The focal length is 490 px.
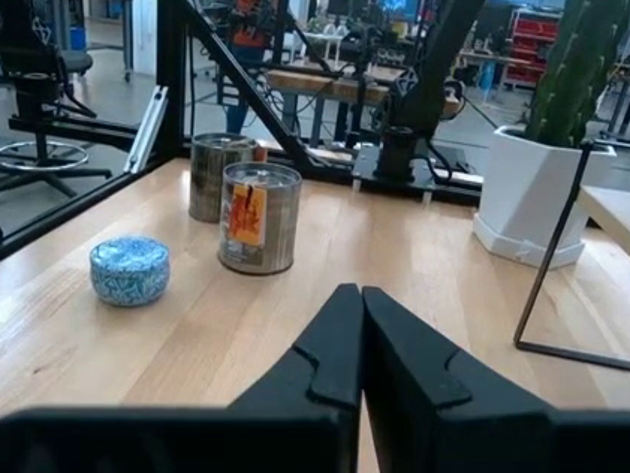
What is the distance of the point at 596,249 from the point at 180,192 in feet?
1.831

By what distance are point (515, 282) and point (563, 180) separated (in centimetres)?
12.1

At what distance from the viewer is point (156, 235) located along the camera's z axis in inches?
20.57

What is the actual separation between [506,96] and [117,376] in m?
3.912

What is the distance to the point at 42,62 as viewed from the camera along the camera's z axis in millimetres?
785

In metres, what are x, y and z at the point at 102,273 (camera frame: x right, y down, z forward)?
(-0.166, 0.028, 0.379)

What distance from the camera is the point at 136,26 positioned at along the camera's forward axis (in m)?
4.032

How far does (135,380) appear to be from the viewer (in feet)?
1.059

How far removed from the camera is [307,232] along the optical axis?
0.578 meters

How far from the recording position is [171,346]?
36.0cm

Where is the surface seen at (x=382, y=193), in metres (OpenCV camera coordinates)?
(0.103, -0.065, 0.736)

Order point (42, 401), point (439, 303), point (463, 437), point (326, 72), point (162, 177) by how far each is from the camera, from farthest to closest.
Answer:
point (326, 72) > point (162, 177) > point (439, 303) > point (42, 401) > point (463, 437)

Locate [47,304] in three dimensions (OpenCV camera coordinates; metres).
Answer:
(-0.214, 0.054, 0.389)

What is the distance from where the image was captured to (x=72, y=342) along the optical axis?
1.151ft

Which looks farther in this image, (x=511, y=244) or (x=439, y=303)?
(x=511, y=244)

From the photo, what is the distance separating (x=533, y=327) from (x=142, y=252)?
354 millimetres

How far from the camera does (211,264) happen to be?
1.570ft

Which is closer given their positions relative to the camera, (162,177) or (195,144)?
(195,144)

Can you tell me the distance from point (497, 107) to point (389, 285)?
3.582 meters

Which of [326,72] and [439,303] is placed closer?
[439,303]

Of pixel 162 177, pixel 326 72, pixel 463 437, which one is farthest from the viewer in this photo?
pixel 326 72

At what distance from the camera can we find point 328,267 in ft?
1.655

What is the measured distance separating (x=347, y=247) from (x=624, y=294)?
0.310m
